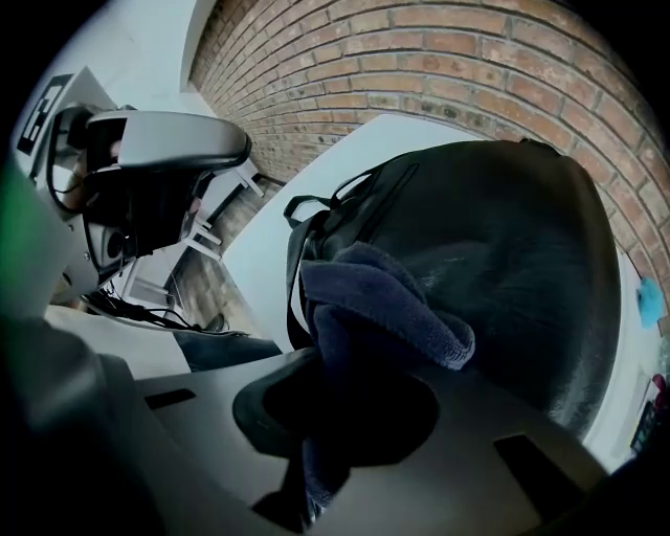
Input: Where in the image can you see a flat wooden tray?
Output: There isn't a flat wooden tray in this view.
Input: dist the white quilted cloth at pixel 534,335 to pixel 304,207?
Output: There isn't a white quilted cloth in this view.
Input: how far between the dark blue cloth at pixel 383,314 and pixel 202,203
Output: Around 2.436 meters, point to point.
